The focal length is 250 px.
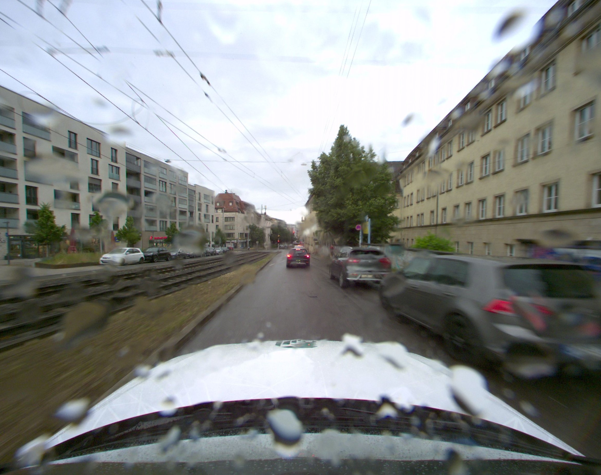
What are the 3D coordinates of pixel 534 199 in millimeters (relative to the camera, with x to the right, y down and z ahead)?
(15868, -2553, 17661)

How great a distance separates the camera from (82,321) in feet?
14.2

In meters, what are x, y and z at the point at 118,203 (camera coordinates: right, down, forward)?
(-31.97, -5.88, 43.16)

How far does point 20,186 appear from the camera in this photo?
29.2 m

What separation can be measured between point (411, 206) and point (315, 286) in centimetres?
4012

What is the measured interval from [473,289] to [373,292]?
17.8ft

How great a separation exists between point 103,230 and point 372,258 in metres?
25.0

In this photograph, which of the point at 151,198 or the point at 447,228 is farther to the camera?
the point at 151,198

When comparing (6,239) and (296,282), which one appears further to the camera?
(6,239)

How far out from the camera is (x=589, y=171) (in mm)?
14020

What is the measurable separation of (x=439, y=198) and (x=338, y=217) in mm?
16922

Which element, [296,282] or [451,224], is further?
[451,224]

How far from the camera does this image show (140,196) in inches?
1892

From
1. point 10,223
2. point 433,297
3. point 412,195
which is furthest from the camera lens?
point 412,195

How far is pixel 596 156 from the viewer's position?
44.9 ft

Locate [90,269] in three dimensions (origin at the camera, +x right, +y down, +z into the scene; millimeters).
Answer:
(-15941, 2359, 18445)

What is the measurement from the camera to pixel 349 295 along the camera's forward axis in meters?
7.77

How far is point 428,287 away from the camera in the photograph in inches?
166

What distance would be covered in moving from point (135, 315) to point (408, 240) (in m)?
47.0

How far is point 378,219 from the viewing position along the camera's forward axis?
78.3 ft

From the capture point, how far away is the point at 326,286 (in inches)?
376

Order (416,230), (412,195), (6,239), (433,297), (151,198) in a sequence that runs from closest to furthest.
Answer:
(433,297) < (6,239) < (416,230) < (412,195) < (151,198)

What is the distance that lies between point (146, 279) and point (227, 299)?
22.2 ft
